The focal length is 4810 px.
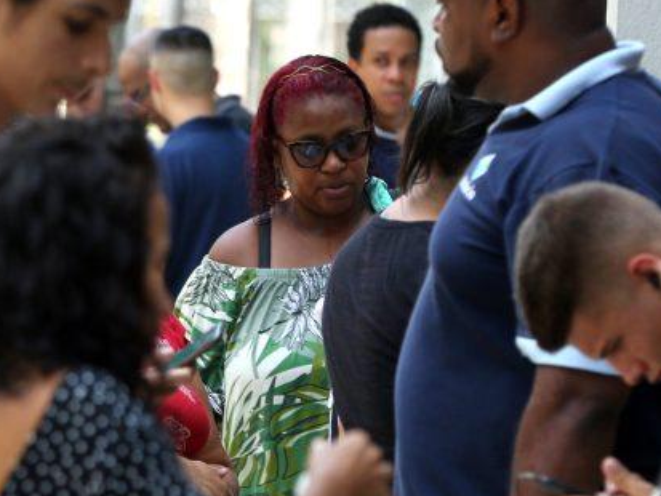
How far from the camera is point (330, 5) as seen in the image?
2095 inches

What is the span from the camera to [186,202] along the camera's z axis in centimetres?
1557

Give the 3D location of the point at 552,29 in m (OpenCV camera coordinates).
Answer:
(0.42, -0.41, 9.02)

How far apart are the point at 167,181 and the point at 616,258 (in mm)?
8458

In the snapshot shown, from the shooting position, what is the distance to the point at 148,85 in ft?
76.5

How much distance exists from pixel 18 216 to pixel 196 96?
1382 centimetres

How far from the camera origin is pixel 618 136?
8.46 metres

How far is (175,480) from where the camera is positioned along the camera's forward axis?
580cm

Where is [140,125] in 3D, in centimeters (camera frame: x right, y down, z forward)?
(-24, -16, 614)

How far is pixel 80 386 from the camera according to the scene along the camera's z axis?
5.72m

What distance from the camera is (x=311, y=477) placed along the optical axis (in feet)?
19.9

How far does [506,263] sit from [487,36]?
24.0 inches

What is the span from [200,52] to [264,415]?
8218 millimetres

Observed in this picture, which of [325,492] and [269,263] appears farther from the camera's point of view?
[269,263]

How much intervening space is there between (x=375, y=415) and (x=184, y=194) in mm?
5470

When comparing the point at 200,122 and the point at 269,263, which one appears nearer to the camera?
the point at 269,263

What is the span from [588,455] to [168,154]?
26.1ft

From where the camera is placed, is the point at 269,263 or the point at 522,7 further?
the point at 269,263

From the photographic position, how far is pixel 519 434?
8.30 metres

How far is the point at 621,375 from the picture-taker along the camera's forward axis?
7.74 m

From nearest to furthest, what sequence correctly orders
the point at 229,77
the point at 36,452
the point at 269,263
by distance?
the point at 36,452 → the point at 269,263 → the point at 229,77

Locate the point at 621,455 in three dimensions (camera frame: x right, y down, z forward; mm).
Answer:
(511, 364, 8429)

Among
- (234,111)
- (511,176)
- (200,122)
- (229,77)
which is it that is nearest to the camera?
(511,176)
